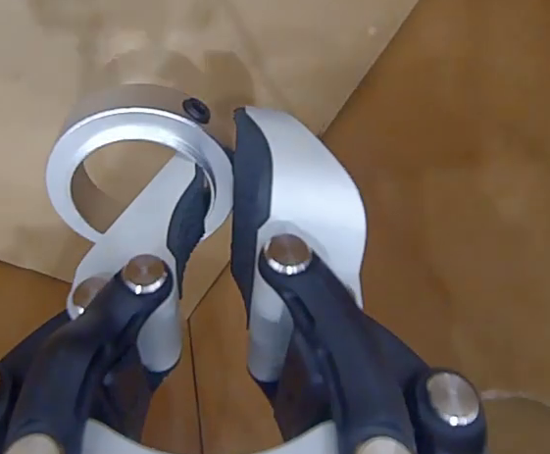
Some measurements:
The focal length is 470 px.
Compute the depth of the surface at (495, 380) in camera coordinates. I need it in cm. 11.8 centimetres.
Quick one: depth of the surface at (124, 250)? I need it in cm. 9.6 centimetres.
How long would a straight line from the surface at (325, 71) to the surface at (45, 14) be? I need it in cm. 11.4 centimetres.
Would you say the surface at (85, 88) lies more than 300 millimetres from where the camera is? No.
